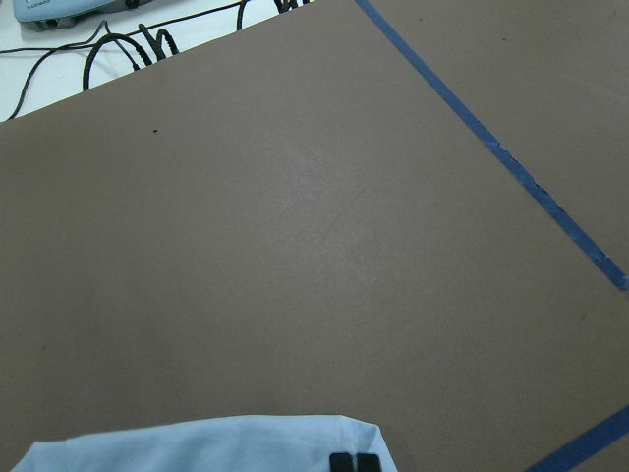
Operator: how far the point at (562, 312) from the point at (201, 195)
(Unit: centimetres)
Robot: 24.5
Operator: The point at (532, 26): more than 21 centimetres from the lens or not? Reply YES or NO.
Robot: YES
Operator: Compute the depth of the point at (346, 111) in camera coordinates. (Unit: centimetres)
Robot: 35.5
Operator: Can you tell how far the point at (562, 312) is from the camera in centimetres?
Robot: 26.2
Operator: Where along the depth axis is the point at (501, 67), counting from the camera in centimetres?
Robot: 36.5
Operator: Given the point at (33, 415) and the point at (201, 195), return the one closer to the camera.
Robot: point at (33, 415)
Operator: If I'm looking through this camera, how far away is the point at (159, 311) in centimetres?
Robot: 28.5
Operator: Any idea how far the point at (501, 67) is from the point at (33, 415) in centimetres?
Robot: 40.5
